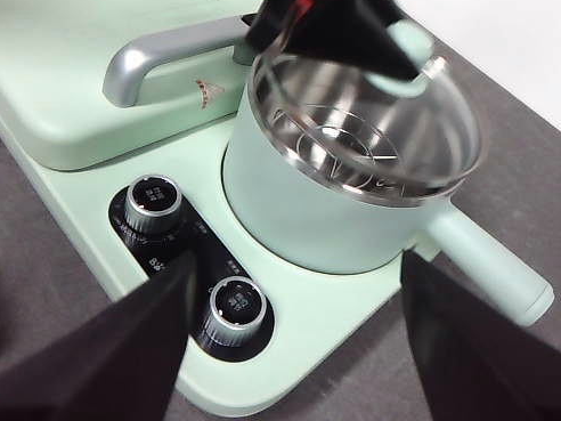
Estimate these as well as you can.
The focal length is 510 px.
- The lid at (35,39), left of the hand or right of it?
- Easy: left.
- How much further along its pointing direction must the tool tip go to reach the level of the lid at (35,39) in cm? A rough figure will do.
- About 25 cm.
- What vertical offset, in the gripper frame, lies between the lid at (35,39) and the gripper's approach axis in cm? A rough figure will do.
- Approximately 1 cm up.
